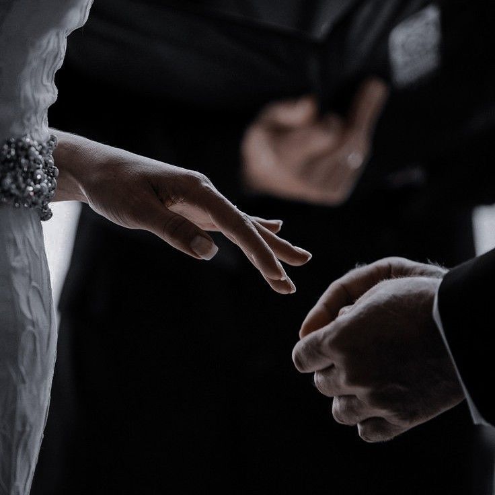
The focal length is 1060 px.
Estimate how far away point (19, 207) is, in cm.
62.4
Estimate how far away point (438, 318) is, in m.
0.706
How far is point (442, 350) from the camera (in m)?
0.713
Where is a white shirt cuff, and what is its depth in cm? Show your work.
Location: (468, 397)
Edge pixels: (437, 290), (479, 424)
Span in the image = √((479 - 437)² + (424 - 290)²) = 140 px
True span ≈ 9.3 cm
Depth = focal length × true span / span in the image = 1060 × 9.3 / 140 = 70.4 cm
